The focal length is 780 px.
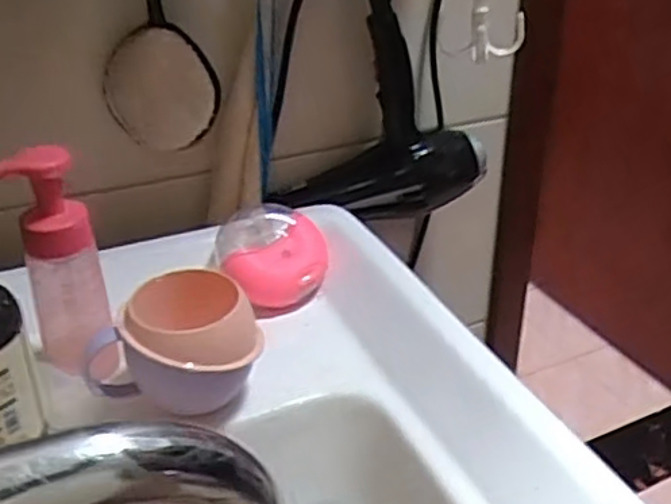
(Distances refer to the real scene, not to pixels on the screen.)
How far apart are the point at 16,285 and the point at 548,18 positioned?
696mm

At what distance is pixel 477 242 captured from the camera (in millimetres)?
1017

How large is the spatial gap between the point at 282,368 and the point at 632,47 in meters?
1.392

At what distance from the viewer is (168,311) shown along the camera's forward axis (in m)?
0.546

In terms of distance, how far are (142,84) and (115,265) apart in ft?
0.542

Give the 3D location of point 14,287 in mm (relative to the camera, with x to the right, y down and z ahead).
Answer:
(-275, 30, 696)

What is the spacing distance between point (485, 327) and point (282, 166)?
42.7 cm

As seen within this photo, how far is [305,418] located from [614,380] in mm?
1421

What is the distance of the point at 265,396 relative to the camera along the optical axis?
610 millimetres

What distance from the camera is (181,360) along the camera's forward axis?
53.2 centimetres

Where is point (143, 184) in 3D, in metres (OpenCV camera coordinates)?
(-0.186, -0.066, 0.777)

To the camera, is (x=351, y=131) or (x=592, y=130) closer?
(x=351, y=131)

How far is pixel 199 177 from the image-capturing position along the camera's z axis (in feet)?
2.594

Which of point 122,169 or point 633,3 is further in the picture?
point 633,3

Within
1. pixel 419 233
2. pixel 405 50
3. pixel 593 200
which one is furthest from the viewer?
pixel 593 200

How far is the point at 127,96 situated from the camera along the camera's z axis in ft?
2.311

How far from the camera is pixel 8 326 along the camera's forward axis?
0.504 m

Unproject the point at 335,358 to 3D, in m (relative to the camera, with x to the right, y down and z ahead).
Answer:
(0.000, 0.087, 0.645)

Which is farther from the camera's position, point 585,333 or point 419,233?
point 585,333

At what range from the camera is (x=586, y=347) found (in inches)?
75.98

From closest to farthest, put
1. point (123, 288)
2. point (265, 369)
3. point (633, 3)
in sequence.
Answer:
point (265, 369) < point (123, 288) < point (633, 3)

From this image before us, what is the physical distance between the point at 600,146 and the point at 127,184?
1.345 m

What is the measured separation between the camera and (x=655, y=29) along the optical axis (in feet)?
5.550
